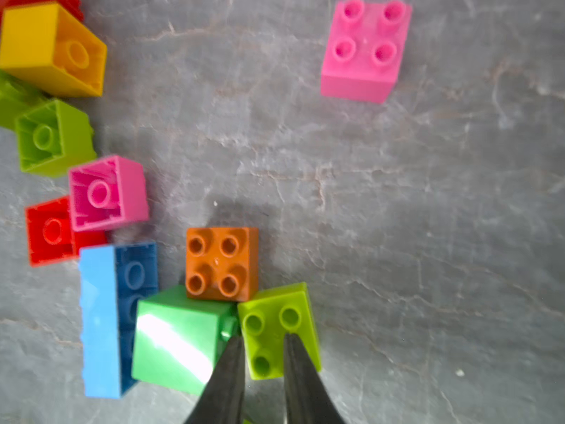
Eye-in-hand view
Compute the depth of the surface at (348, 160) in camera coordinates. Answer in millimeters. Its depth is about 124mm.
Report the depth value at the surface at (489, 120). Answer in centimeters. It's 11.7cm away.
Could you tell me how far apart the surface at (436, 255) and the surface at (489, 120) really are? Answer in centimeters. Close to 6.2cm.
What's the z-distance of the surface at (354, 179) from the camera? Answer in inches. About 4.8in from the camera.
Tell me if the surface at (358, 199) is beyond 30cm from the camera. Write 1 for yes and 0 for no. 0
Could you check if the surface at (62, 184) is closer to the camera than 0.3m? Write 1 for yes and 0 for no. 1
